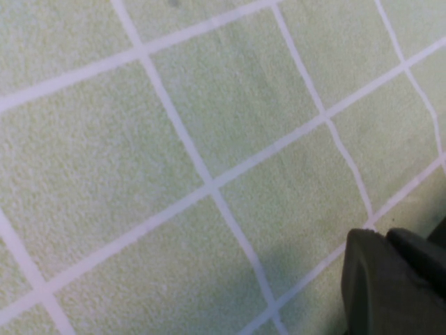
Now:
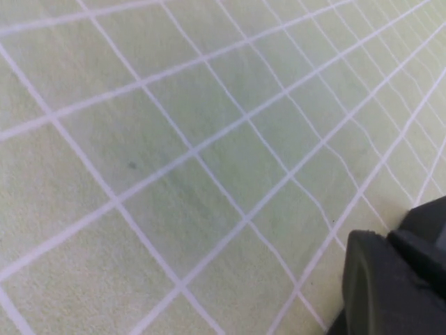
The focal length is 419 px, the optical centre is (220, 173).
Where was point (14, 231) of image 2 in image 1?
out of view
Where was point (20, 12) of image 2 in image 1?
out of view
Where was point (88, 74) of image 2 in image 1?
out of view
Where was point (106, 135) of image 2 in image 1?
out of view
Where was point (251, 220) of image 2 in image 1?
[332, 118]
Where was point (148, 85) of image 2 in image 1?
out of view
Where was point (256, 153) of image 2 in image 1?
[364, 24]
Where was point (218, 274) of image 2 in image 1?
[266, 182]
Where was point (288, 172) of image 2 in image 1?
[404, 61]
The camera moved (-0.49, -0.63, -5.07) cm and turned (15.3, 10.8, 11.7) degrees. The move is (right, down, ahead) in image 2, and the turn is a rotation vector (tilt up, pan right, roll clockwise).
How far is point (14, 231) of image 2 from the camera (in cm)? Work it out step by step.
Same point in image 1: out of view, so can't triangulate
Estimated depth ≈ 13.0 cm
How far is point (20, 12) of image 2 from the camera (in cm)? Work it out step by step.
Same point in image 1: out of view, so can't triangulate
Estimated depth ≈ 17.1 cm
